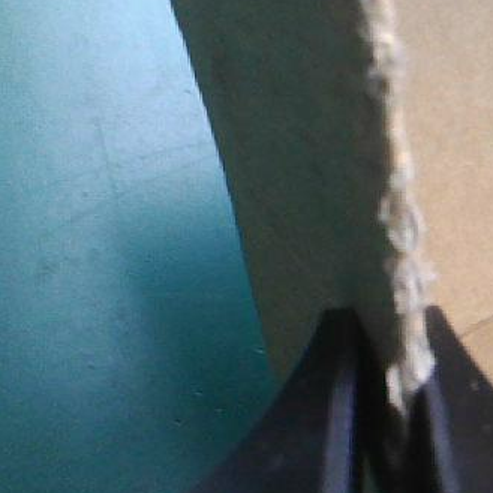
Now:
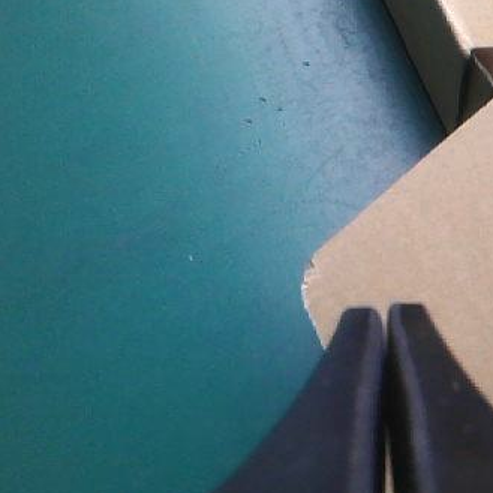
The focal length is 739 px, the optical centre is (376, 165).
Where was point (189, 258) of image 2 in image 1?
out of view
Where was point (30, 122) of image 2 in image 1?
out of view
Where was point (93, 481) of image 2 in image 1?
out of view
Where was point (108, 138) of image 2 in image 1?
out of view
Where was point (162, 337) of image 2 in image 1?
out of view
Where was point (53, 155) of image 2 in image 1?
out of view
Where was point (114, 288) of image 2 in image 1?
out of view
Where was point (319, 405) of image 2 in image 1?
on the gripper
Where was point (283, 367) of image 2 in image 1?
out of view
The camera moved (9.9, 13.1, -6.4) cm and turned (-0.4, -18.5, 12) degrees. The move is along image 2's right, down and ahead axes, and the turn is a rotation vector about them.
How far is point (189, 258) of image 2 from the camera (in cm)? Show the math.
In image 1: out of view, so can't triangulate
Depth by eye: about 35.9 cm
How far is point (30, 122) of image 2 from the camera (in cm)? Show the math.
In image 1: out of view, so can't triangulate
Depth by eye: about 38.6 cm
